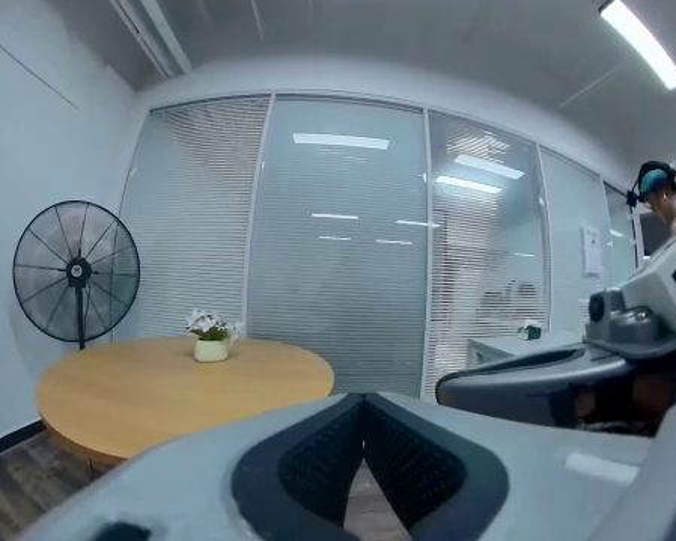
What's the range from the camera to the round wooden table seen at column 179, row 388?
a) 1.0 meters
b) 1.8 meters
c) 0.5 meters
d) 3.3 meters
Answer:
c)
Find the distance between point column 223, row 169 and the flower pot seen at column 211, row 348.
a) 0.6 meters
b) 1.1 meters
Answer:
b)
Point column 253, row 222 is it farther from camera than the flower pot seen at column 211, row 348?
a) No
b) Yes
Answer:
b)
How far are the round wooden table seen at column 179, row 388 and point column 396, row 382 from each other?
a) 0.6 meters
b) 1.2 meters
Answer:
b)
Measure the straight-line distance from point column 191, row 204 to point column 253, row 222.
a) 0.9 meters
b) 0.4 meters
Answer:
b)
Is point column 191, row 204 in excess of 0.6 meters from the lens?
a) No
b) Yes
Answer:
b)
